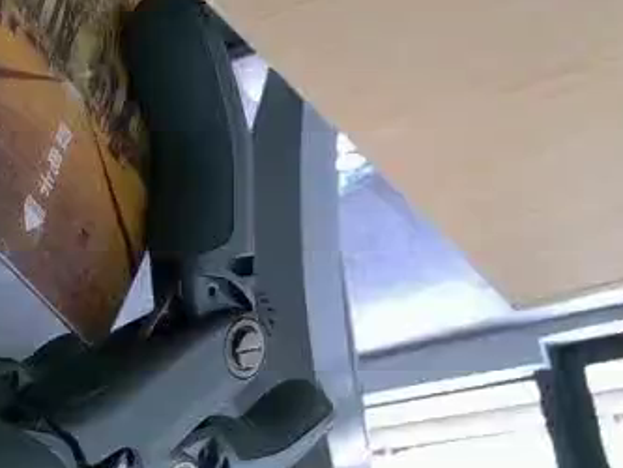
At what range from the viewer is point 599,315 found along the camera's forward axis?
10.518 ft

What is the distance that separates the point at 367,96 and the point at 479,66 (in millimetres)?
44

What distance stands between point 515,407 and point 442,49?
3562mm

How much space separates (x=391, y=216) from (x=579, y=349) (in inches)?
63.75

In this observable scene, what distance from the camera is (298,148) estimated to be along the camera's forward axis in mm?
1386

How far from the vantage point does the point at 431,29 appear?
295 millimetres

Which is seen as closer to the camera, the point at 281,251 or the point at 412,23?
the point at 412,23

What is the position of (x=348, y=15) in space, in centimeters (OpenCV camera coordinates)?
(1.2, -7.5, 28.0)

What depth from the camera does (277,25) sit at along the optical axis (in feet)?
0.915

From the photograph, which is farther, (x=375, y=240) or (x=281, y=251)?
(x=375, y=240)

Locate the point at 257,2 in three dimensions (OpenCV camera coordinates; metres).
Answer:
(-0.018, -0.077, 0.266)

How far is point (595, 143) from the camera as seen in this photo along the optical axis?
0.395m

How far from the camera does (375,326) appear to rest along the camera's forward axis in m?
3.098

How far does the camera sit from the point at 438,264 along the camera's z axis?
8.503 feet

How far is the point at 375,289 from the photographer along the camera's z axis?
2743mm

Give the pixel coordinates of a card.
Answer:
(34, 51)

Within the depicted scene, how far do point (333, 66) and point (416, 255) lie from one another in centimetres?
222.8
